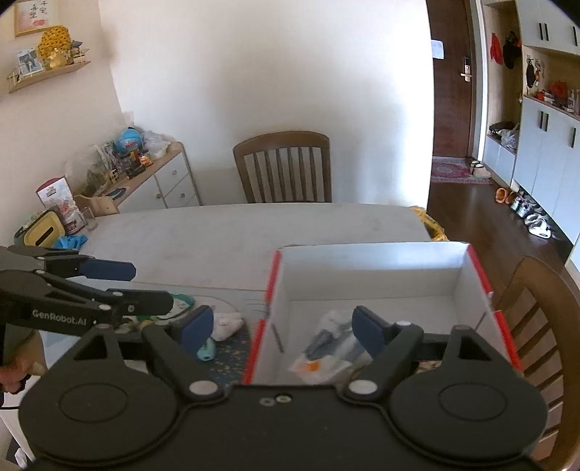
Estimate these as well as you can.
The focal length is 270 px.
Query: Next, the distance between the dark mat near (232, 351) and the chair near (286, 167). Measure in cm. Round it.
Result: 105 cm.
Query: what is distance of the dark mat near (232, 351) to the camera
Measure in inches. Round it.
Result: 15 in.
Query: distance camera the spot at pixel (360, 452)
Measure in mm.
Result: 37 mm.
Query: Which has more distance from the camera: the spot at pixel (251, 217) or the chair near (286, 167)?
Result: The chair near (286, 167).
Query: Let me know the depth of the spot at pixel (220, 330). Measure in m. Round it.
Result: 0.38 m.
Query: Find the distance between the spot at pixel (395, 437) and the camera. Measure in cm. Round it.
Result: 4 cm.
